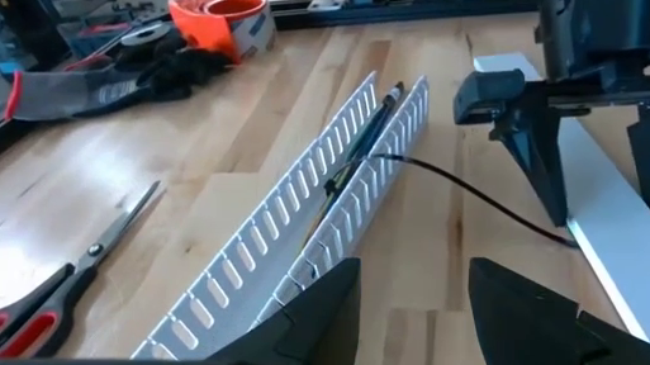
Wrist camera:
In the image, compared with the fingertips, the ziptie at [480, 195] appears higher.
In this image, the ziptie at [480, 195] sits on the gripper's right.
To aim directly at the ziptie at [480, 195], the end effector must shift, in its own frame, down.
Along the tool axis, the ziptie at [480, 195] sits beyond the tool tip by 18.9 cm.
